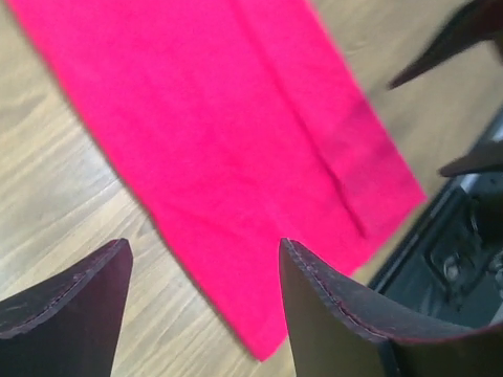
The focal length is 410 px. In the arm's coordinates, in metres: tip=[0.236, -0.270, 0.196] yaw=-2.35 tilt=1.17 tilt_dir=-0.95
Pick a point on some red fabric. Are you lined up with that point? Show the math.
Red fabric: pixel (195, 64)
Going straight down, the gripper lands at: (128, 277)
Offset right in the image ≈ 0.049 m
Offset up in the image ≈ 0.191 m
Image right, in the arm's axes = (cos(yaw), sin(yaw)) = (cos(-2.35), sin(-2.35)) = (-0.703, -0.711)
Image up, in the arm's axes = (-sin(yaw), cos(yaw)) = (0.711, -0.703)
Move = offset right × image right + offset up × image up = 0.049 × (-0.703, -0.711) + 0.191 × (0.711, -0.703) = (0.101, -0.169) m
Target = tip + move = (0.236, -0.270) + (0.101, -0.169) = (0.337, -0.439) m
Length of the move = √(0.101² + (-0.169)²) = 0.197 m
Lined up (within 0.02 m)? 0.197 ≥ 0.02, so no
